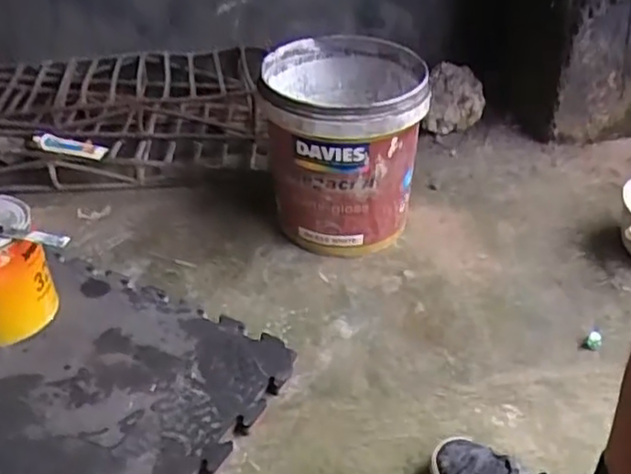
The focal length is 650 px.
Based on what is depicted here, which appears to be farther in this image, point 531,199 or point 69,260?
point 531,199

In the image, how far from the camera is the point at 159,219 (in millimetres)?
1327

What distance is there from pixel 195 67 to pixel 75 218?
0.59 m

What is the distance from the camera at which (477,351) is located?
1.02 m

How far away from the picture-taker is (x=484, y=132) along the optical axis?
1.62 m

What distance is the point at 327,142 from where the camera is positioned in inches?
41.69

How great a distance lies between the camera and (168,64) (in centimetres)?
168.5

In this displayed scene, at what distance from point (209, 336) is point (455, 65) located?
105.3cm

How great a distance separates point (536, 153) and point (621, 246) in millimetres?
391

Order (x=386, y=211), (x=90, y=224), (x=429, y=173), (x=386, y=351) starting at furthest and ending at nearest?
(x=429, y=173) > (x=90, y=224) > (x=386, y=211) > (x=386, y=351)

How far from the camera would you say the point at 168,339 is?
101.9 centimetres

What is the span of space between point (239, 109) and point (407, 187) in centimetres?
61.8

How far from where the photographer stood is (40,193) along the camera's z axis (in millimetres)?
1419

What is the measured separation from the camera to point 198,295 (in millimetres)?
1141

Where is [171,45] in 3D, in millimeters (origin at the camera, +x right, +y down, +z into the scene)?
(-384, -514, 1779)

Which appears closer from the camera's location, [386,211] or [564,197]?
[386,211]

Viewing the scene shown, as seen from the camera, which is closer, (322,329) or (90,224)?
(322,329)

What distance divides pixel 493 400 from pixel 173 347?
48.4 cm

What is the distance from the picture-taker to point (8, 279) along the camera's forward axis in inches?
38.15

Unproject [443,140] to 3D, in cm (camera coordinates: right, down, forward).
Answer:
(32.0, -24.0, 160.7)

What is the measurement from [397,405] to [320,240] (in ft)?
1.22

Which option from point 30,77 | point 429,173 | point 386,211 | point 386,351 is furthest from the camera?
point 30,77

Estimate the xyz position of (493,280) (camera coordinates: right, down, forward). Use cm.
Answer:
(32.1, 7.8, 116.0)
